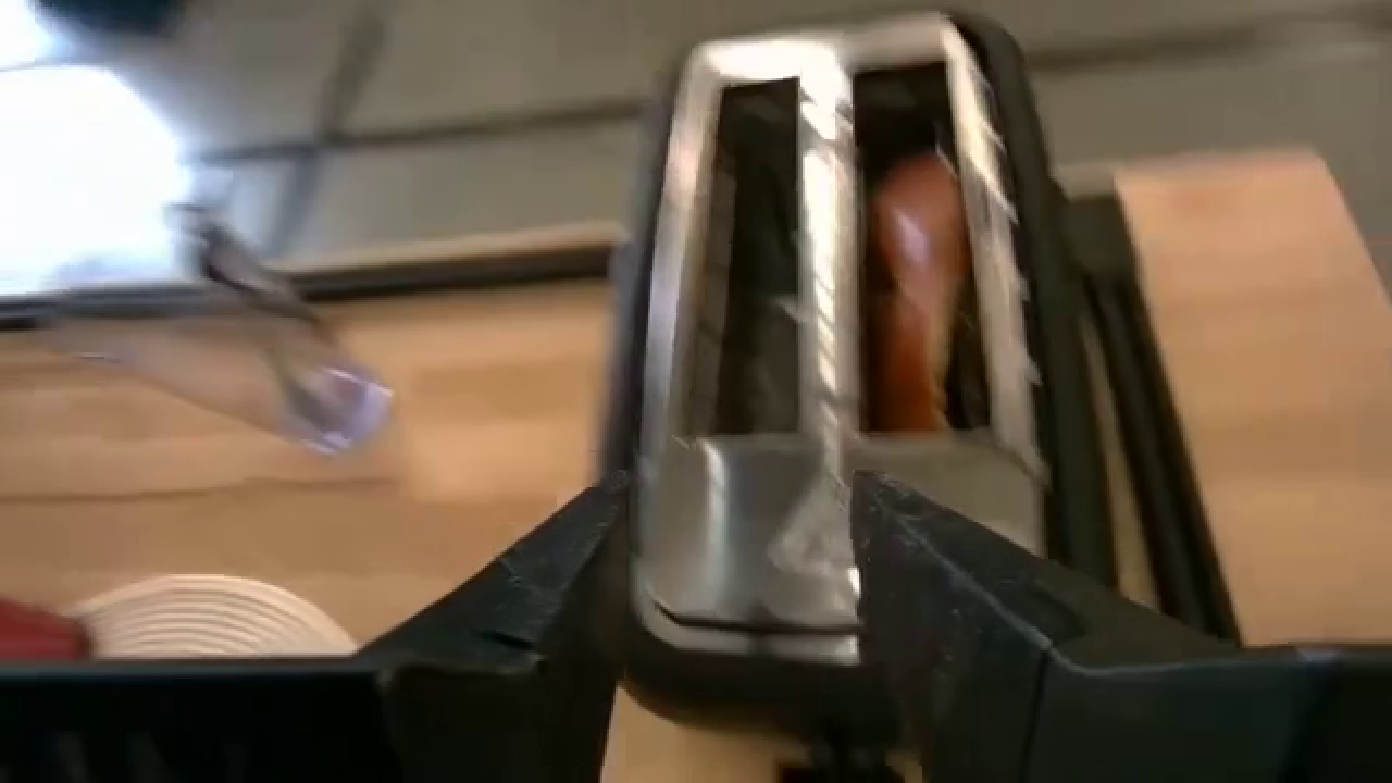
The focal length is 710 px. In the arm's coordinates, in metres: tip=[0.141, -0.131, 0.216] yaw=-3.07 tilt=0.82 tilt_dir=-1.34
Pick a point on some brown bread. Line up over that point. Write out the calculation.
Brown bread: at (916, 275)
Going straight down, the gripper lands at: (802, 587)
Gap right in the picture ≈ 0.036 m
Gap up in the picture ≈ 0.083 m
Picture right, in the arm's axes = (cos(yaw), sin(yaw)) = (cos(-3.07), sin(-3.07)) = (-0.997, -0.072)
Picture up, in the arm's axes = (-sin(yaw), cos(yaw)) = (0.072, -0.997)
Move = gap right × picture right + gap up × picture up = 0.036 × (-0.997, -0.072) + 0.083 × (0.072, -0.997) = (-0.030, -0.085) m
Target = tip + move = (0.141, -0.131) + (-0.030, -0.085) = (0.111, -0.216) m
Length of the move = √((-0.030)² + (-0.085)²) = 0.090 m
Lined up to begin with (within 0.02 m)? 0.090 ≥ 0.02, so no
